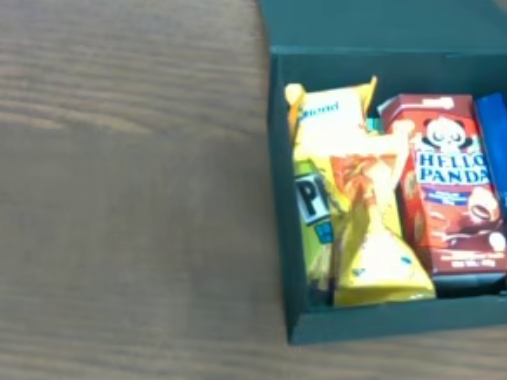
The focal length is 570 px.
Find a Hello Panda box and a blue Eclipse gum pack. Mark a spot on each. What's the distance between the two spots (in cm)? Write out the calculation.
Hello Panda box: at (448, 196), depth ≈ 38.6 cm
Blue Eclipse gum pack: at (502, 150), depth ≈ 40.9 cm
Difference in the image plane ≈ 5.6 cm
Depth difference = 40.9 - 38.6 = 2.3 cm
Straight-line distance = √(difference in the image plane² + depth difference²) = √(5.6² + 2.3²) = 6.1 cm
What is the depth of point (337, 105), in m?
0.394
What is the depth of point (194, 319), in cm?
37.9
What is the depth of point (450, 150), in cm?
40.2
